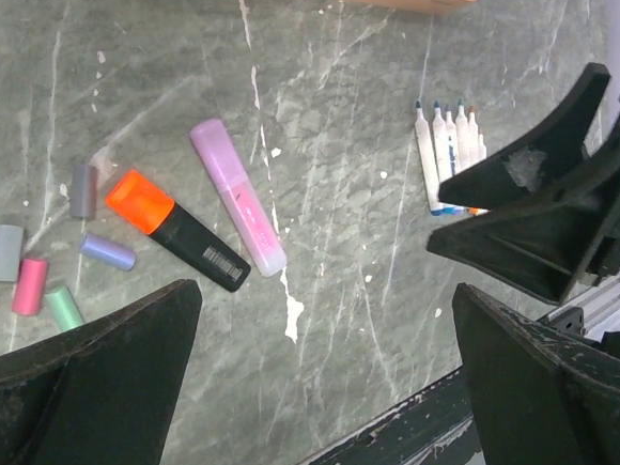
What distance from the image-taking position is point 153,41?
30.1cm

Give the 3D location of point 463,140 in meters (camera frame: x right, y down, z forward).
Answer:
(0.158, -0.095, 0.464)

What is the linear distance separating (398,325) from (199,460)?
8.21 inches

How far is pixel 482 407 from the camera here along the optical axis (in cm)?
11.4

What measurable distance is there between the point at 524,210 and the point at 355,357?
0.232m

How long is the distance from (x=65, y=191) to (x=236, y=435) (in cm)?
21.1

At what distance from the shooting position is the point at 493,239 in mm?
247

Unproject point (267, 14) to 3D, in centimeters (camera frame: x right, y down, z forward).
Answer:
(-3.1, -16.2, 34.5)

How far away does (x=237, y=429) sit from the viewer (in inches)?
13.85

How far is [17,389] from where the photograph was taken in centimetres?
7.1

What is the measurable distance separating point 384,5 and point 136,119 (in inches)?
9.46

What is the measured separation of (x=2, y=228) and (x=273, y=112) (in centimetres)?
18.8

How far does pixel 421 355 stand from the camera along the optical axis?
0.463m

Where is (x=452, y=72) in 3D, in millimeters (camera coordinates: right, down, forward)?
(147, -164, 463)

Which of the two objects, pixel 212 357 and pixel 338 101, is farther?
pixel 338 101

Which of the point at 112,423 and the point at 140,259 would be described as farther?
the point at 140,259

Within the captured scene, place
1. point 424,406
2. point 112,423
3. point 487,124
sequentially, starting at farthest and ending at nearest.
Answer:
point 487,124 → point 424,406 → point 112,423

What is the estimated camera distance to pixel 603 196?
0.205 meters

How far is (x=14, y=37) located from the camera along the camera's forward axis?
262 mm

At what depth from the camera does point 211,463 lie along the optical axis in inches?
13.45

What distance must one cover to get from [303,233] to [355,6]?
0.647ft

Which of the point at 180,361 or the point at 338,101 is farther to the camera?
the point at 338,101

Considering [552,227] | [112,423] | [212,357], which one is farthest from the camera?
[212,357]
